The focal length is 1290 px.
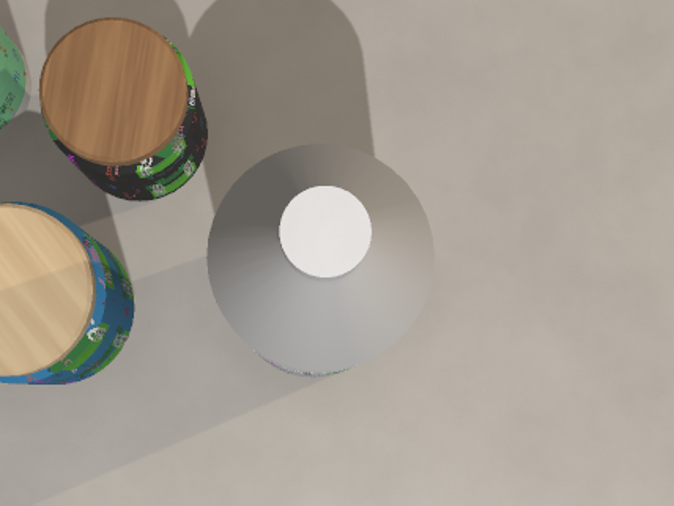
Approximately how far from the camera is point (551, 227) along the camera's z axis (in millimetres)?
738

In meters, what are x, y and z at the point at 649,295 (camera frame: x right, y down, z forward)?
(0.179, 0.024, 0.736)

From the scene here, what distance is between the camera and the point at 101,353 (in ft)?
2.176

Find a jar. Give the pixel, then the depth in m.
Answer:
(25, 297), 0.591 m

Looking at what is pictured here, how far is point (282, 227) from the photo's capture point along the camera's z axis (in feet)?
1.378

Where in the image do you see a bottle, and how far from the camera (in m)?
(320, 259), 0.419 m

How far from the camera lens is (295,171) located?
0.476m

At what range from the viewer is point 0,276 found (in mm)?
592

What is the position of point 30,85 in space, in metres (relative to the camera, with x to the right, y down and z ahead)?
(-0.173, -0.094, 0.735)

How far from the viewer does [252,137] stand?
2.422 ft

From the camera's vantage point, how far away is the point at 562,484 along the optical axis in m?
0.723

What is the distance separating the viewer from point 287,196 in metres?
0.457

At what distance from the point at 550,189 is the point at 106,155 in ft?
0.860
